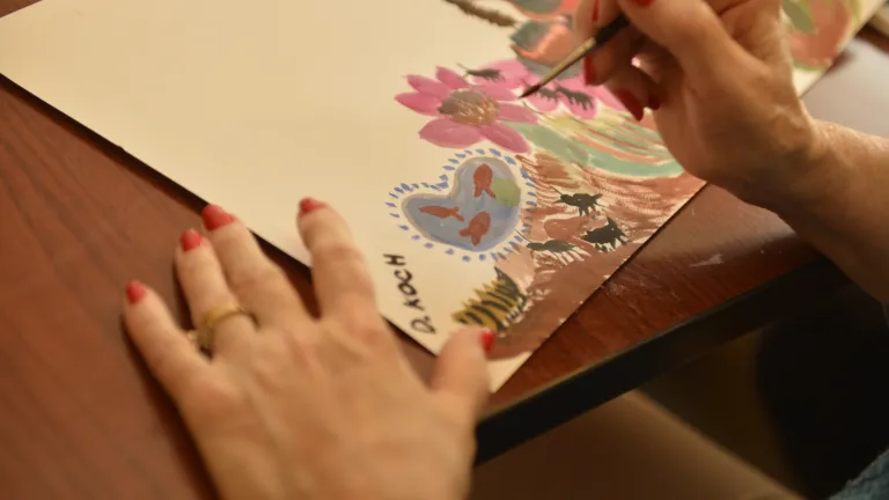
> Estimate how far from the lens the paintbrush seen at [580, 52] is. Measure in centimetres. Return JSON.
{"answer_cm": 48.8}
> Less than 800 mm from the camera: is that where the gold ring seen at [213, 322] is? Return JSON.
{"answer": true}
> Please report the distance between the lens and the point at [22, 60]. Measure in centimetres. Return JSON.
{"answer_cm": 47.3}
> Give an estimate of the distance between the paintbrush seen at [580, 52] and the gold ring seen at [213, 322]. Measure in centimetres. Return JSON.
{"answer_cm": 18.9}
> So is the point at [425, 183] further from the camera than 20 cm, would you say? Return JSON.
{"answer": true}
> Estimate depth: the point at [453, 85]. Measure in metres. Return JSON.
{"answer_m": 0.521}
